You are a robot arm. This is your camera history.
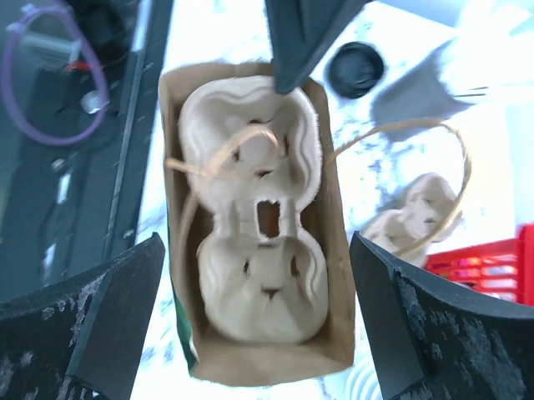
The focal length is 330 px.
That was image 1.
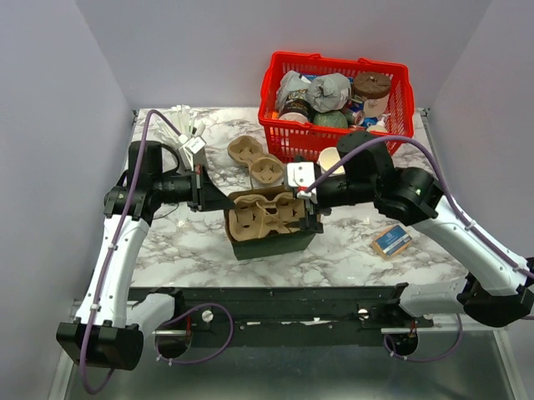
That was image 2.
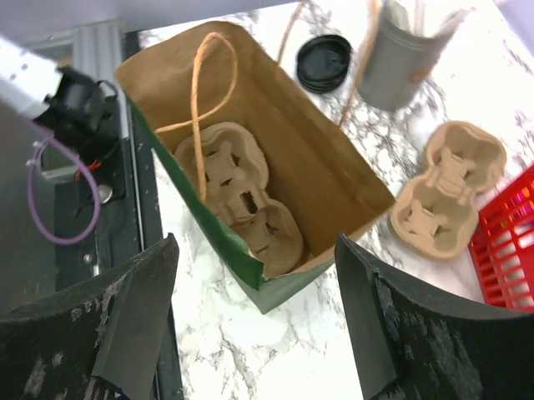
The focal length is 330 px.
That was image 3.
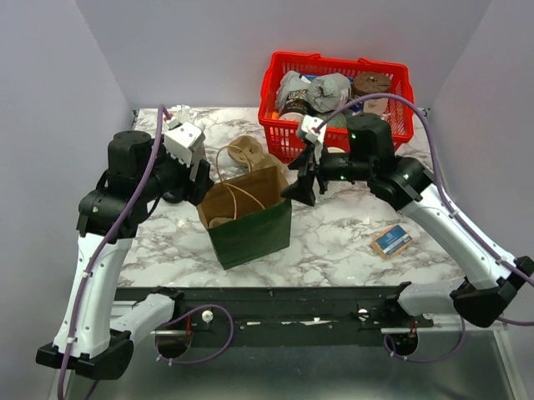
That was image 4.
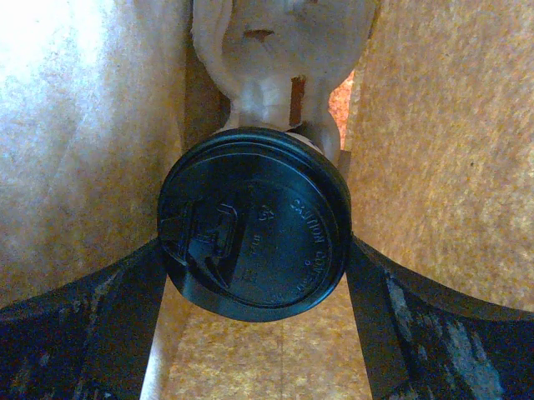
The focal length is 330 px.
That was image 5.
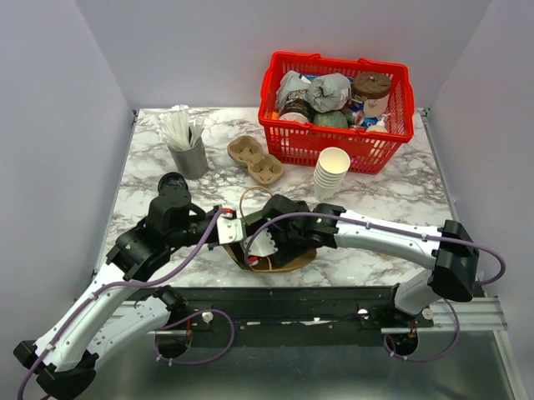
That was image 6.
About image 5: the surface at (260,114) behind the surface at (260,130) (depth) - 7.6 cm
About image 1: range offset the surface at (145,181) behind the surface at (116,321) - 36.6 cm
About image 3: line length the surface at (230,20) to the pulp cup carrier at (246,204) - 43.4 cm
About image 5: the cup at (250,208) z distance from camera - 12.8 cm
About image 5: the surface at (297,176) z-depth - 12.2 cm
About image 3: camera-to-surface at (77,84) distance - 42.2 cm
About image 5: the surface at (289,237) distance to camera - 12.7 cm
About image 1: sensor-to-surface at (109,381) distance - 9.9 cm
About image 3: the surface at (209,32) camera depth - 28.5 cm
